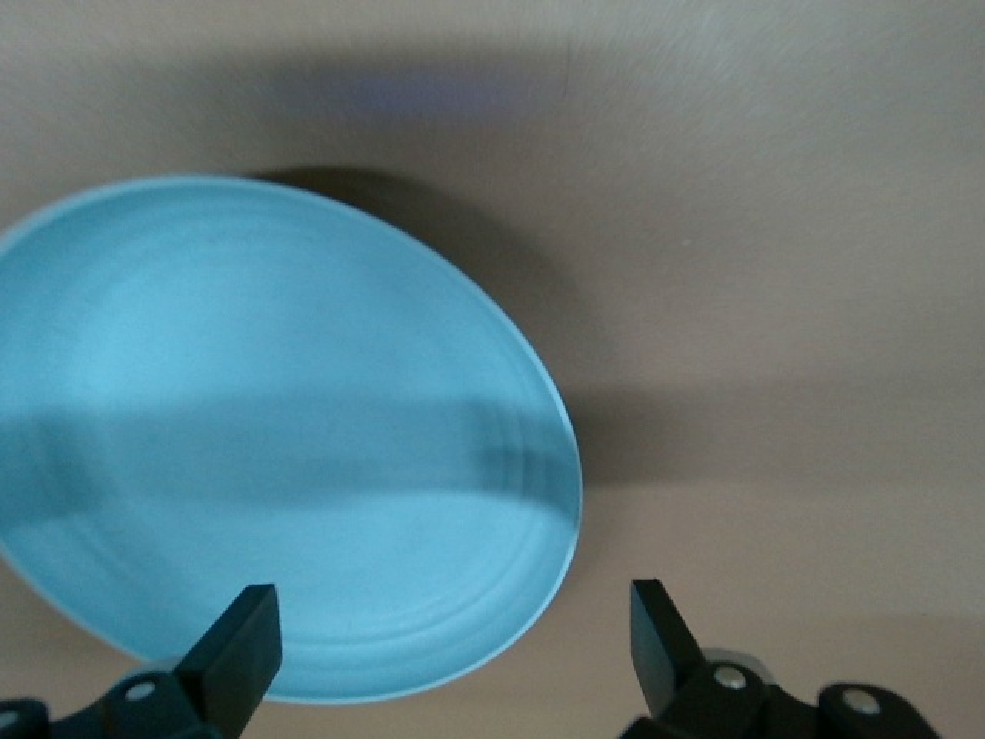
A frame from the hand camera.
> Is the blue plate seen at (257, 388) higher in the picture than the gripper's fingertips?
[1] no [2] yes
[2] yes
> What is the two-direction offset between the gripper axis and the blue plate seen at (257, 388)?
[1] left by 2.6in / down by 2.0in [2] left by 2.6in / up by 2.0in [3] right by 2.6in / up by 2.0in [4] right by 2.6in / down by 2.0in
[2] left by 2.6in / up by 2.0in
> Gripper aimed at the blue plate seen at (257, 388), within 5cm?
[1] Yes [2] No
[2] No
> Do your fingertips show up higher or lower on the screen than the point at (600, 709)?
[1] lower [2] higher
[2] higher
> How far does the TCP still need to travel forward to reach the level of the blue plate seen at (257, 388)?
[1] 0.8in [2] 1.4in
[2] 1.4in
